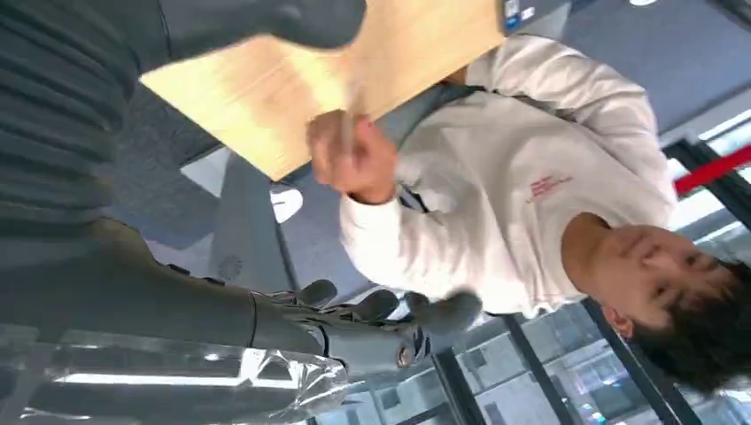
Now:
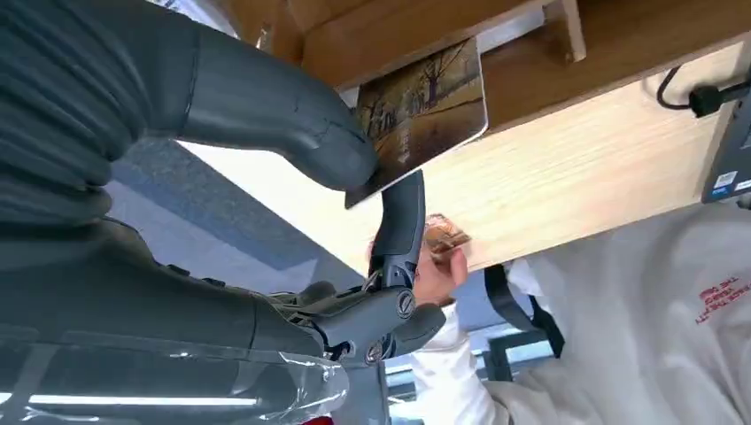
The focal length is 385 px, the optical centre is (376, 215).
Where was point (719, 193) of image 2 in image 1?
[512, 24]
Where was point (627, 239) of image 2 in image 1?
[471, 102]
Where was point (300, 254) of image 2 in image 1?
[201, 228]
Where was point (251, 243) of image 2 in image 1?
[142, 224]
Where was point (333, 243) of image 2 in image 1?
[199, 112]
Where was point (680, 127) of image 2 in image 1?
out of view
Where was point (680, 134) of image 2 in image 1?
out of view
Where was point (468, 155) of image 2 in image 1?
out of view
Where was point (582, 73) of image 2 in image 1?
out of view
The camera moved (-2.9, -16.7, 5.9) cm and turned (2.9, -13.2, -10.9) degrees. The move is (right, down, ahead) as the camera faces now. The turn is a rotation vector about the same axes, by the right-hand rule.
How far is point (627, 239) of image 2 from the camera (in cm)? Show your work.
Match in image 1: (471, 102)
Lens distortion: small
Corrected for the turn = (471, 102) rotated by (-2.9, 13.2, 10.9) degrees = (591, 144)
Parallax in y = 144 - 239 = -95 px
Pixels from centre = 144 - 215 = -71 px
Depth = (focal length · move down - pixels from centre · move ahead) / parallax = (385 · (-16.7) - (-71) · 5.9) / (-95) = (-6429.5 - (-418.9)) / (-95) = -6010.6 / (-95) = 63.3 cm
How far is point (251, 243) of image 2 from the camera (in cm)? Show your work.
Match in image 1: (142, 224)
Lens distortion: small
Corrected for the turn = (142, 224) rotated by (-2.9, 13.2, 10.9) degrees = (250, 210)
Parallax in y = 210 - 243 = -33 px
Pixels from centre = 210 - 215 = -5 px
Depth = (focal length · move down - pixels from centre · move ahead) / parallax = (385 · (-16.7) - (-5) · 5.9) / (-33) = (-6429.5 - (-29.5)) / (-33) = -6400 / (-33) = 193.9 cm
